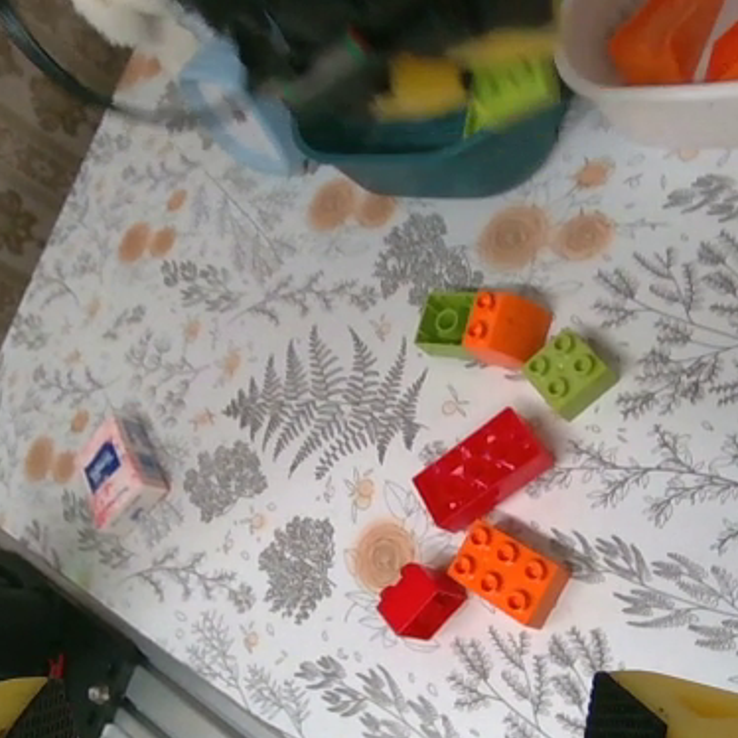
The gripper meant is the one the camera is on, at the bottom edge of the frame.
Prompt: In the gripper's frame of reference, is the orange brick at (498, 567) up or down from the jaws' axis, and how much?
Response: The TCP, moving up or down in gripper coordinates to center on the orange brick at (498, 567), needs to go 14.6 centimeters down.

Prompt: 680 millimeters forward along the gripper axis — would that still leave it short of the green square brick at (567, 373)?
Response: nope

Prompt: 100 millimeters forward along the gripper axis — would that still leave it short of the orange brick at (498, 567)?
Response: yep

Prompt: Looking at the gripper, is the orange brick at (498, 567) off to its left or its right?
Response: Should be right.

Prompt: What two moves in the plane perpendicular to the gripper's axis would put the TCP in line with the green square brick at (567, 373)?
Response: The gripper should go 12.0 centimeters to the right and 6.6 centimeters down.

